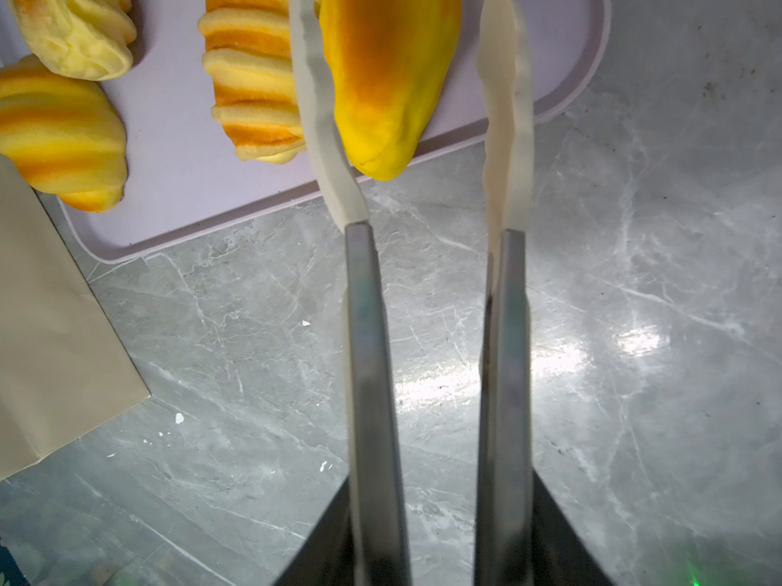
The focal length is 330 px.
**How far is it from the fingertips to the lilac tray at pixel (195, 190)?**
24 cm away.

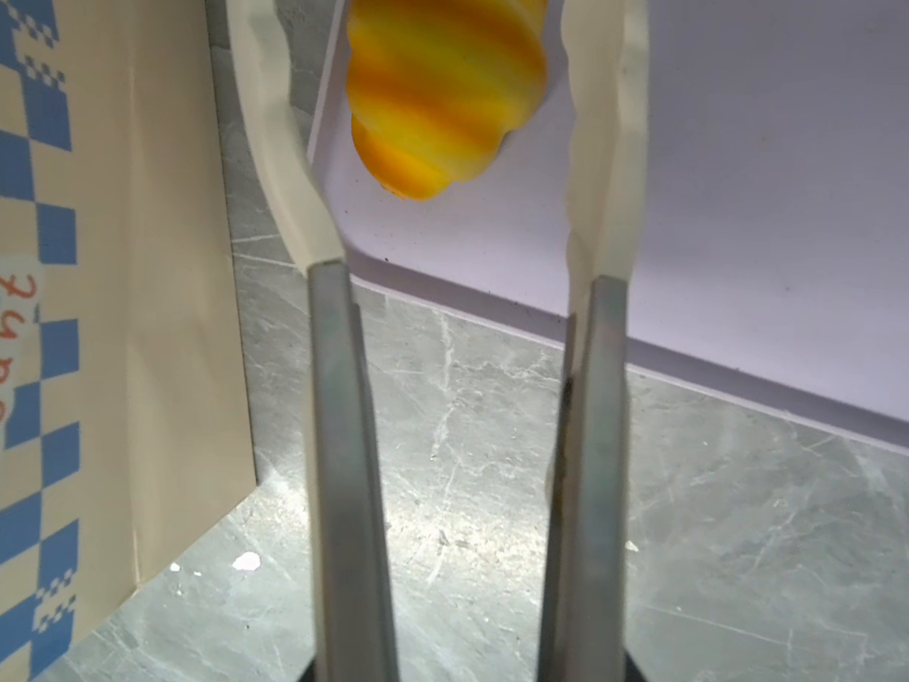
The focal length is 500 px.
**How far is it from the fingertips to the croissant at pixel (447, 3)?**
16 cm away.

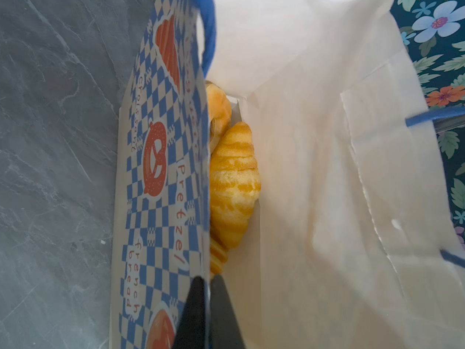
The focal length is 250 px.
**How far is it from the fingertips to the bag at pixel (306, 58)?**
21 cm away.

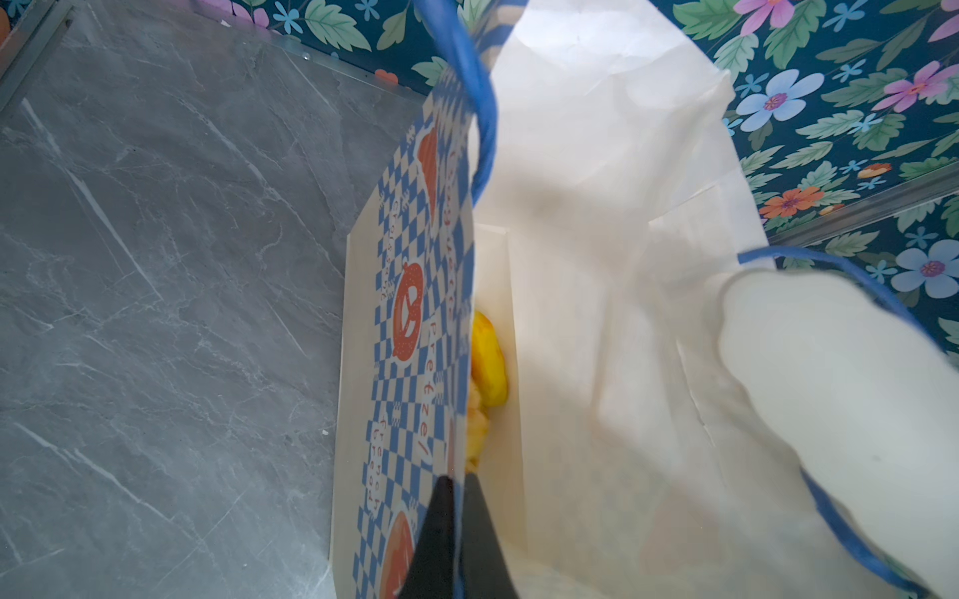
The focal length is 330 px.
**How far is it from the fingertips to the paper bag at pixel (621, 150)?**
21 cm away.

